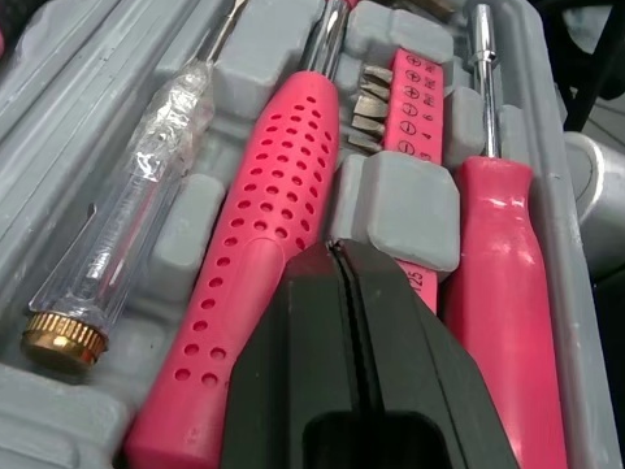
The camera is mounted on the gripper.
Give me the range from the camera to pixel <599, 413>. Reply in plain English.
=> The camera is 95 millimeters from pixel <599, 413>.
I'd like the distance from the camera to pixel <516, 305>. Reply in plain English.
=> It's roughly 101 millimeters from the lens.
Which one's further back, pixel <528, 29> or pixel <176, 163>? Reply in plain English.
=> Farther: pixel <528, 29>
I'm wondering how far pixel <176, 163> is from pixel <491, 117>. Reply in plain English.
=> That's roughly 90 millimeters.
the depth at pixel <491, 117>? Reply in plain English.
=> 142 millimeters or so.
Guess how far pixel <604, 409> is from the lens. Reply in plain English.
=> Estimated at 97 millimeters.
